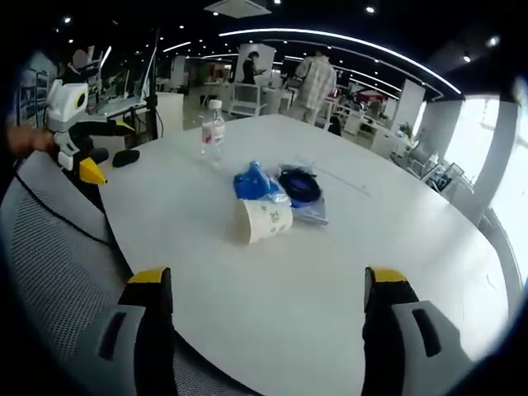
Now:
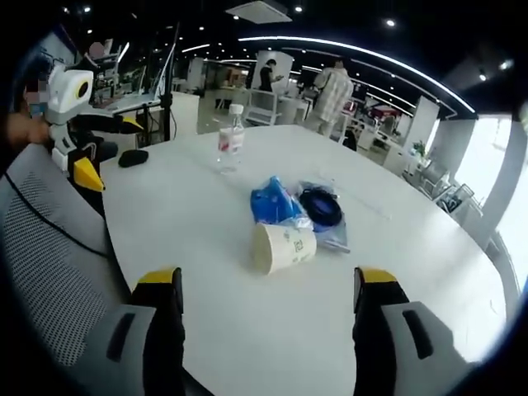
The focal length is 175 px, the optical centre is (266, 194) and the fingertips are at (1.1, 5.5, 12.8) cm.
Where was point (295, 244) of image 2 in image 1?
[272, 215]
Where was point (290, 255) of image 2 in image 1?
[268, 225]
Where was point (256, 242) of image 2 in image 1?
[237, 216]
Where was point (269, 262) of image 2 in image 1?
[248, 232]
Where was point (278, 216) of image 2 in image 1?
[258, 195]
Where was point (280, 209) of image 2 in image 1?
[260, 190]
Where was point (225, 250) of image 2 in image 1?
[211, 227]
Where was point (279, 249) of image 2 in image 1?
[256, 220]
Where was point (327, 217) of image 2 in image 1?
[305, 194]
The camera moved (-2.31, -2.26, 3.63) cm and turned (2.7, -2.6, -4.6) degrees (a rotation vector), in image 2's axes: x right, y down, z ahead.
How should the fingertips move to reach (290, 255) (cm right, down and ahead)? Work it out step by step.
In image 1: (268, 225)
Lens distortion: too large to triangulate
Depth ≈ 22.7 cm
Right of the camera ≈ 3.3 cm
Down from the camera ≈ 8.3 cm
Offset = (right, down, depth) - fingertips = (3.3, 8.3, 22.7) - (1.1, 5.5, 12.8) = (2.2, 2.8, 9.9) cm
Would the fingertips close on that exact spot? no
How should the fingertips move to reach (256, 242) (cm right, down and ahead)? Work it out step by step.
In image 1: (237, 216)
Lens distortion: small
Corrected for the turn = (237, 216) rotated by (-2.7, 2.6, 4.6) degrees = (243, 222)
Shift in y = 222 - 242 = -20 px
Pixels from centre = 222 - 194 = 28 px
Depth = (focal length × move down - pixels from centre × move ahead) / shift = (175 × (-2.26) - 28 × 3.63) / (-20) = (-395.5 - 101.64) / (-20) = -497.14 / (-20) = 24.9 cm
Right of the camera ≈ -1.4 cm
Down from the camera ≈ 7.1 cm
Offset = (right, down, depth) - fingertips = (-1.4, 7.1, 24.9) - (1.1, 5.5, 12.8) = (-2.5, 1.6, 12.1) cm
Would the fingertips close on that exact spot? no
